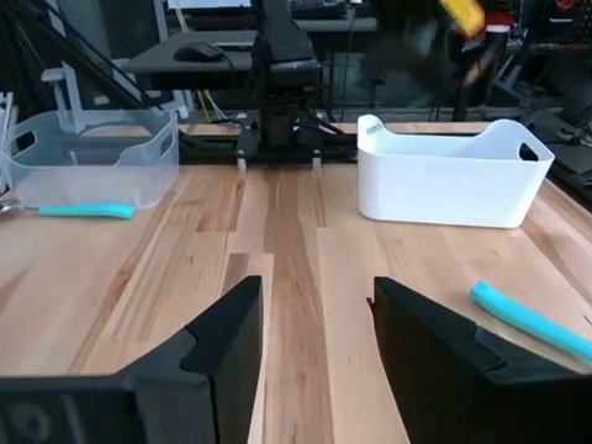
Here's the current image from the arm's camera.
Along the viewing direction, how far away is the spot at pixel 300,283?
The spot at pixel 300,283 is at a depth of 361 mm.

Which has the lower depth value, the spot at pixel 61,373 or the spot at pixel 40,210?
Of the spot at pixel 61,373 and the spot at pixel 40,210, the shallower in depth is the spot at pixel 61,373.

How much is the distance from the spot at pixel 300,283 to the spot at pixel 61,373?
The distance from the spot at pixel 300,283 to the spot at pixel 61,373 is 197 mm.

